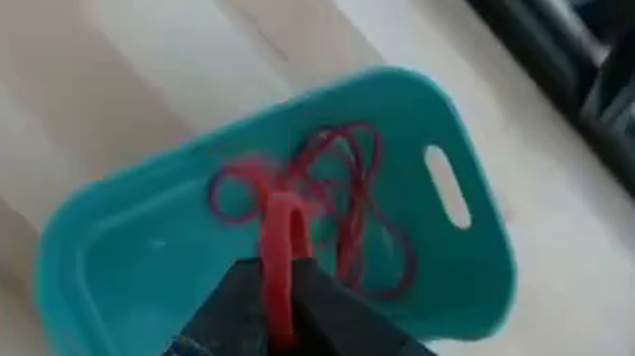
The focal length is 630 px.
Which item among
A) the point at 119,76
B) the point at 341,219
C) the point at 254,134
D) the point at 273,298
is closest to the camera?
the point at 273,298

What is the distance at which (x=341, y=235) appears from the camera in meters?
0.272

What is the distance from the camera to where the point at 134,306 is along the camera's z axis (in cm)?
23.9

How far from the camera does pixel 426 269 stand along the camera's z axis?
268mm

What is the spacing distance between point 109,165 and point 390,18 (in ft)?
0.468

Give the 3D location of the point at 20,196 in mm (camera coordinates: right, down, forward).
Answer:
(-113, 7, 227)

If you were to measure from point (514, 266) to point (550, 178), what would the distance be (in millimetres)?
98

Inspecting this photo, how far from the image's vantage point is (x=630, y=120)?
1.032 ft

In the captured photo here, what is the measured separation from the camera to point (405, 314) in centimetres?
26.4

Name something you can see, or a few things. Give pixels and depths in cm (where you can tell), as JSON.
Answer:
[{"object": "teal basket", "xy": [130, 258], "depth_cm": 23.9}, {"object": "red-brown rubber band", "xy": [281, 283]}]

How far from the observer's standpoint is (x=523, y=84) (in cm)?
31.9

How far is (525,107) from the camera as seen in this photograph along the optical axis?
1.043 feet

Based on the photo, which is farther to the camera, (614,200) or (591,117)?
(614,200)

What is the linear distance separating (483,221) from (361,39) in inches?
3.88

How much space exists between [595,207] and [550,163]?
0.108ft

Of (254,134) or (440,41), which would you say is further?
(440,41)

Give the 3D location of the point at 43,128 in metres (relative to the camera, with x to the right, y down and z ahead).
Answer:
(-0.106, -0.019, 0.232)

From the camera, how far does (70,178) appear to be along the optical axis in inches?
9.22
